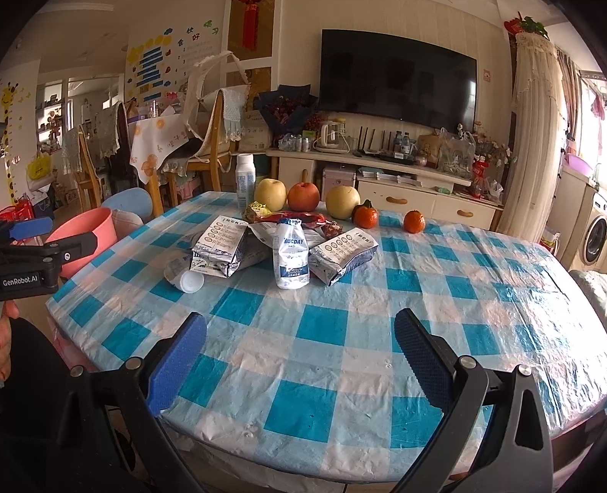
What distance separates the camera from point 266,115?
4.747 feet

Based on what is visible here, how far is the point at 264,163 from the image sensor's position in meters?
1.63

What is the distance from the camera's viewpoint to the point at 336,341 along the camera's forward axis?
0.804 ft

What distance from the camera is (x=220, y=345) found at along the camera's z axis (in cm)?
22.9

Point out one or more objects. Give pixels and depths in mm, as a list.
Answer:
- squashed white pouch bottle [290, 254]: 303 mm
- table [341, 380]: 202 mm

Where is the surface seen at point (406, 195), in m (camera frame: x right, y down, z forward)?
(0.690, -0.339, 1.434)

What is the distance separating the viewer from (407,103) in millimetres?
1355

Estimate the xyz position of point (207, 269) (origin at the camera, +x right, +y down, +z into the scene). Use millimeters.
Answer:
(-126, 30, 288)

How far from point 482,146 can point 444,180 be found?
53.0 centimetres

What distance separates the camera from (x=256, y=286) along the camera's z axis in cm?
32.1

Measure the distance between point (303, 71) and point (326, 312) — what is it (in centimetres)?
182.1

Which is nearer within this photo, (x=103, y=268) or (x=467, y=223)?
(x=103, y=268)

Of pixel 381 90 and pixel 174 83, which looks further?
pixel 174 83

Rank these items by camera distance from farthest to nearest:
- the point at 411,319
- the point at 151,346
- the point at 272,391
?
1. the point at 151,346
2. the point at 272,391
3. the point at 411,319

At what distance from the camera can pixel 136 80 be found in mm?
1638

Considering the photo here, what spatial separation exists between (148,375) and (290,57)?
2.01 metres

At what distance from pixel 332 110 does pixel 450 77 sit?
39.19 inches

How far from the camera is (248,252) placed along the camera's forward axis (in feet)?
1.15
